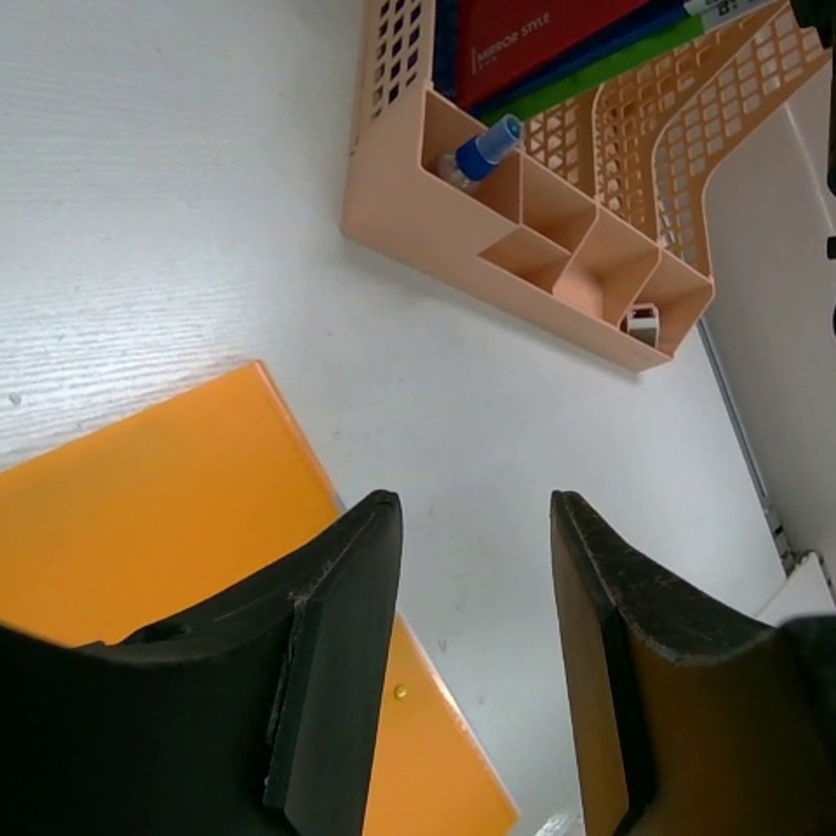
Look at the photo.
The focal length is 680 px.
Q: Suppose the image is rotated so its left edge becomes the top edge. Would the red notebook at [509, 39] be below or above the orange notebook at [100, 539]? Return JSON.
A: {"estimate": "below"}
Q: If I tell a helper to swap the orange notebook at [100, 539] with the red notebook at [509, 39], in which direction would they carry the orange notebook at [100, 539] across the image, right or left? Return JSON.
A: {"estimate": "right"}
